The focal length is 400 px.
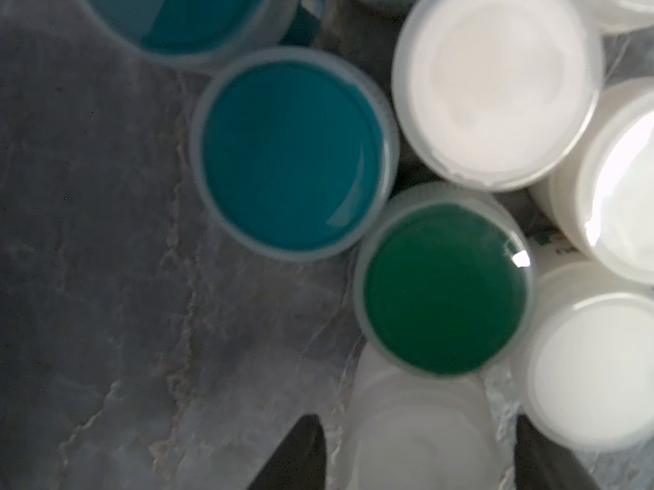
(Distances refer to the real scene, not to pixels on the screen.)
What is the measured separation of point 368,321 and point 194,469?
93 millimetres

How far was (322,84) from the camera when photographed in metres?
0.063

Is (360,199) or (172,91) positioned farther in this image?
(172,91)

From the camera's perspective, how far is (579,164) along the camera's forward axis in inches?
2.33

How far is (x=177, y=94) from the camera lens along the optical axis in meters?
0.102

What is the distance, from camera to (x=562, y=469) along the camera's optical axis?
7.1 cm

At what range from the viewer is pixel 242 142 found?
6.8 centimetres

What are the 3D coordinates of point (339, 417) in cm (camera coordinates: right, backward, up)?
(0.5, -12.3, -4.6)

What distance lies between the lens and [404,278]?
0.071m

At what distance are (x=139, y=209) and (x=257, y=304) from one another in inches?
1.44

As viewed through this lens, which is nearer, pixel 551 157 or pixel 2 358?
pixel 551 157

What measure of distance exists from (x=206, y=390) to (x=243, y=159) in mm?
80

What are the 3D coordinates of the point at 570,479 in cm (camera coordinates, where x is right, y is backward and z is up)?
(4.4, -6.8, -3.9)

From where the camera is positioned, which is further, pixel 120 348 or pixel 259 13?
pixel 120 348

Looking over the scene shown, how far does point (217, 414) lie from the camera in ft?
0.427

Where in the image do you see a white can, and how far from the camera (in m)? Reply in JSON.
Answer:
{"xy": [416, 465], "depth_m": 0.082}

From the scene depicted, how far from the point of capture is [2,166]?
11.7cm

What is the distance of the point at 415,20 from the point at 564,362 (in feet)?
0.205
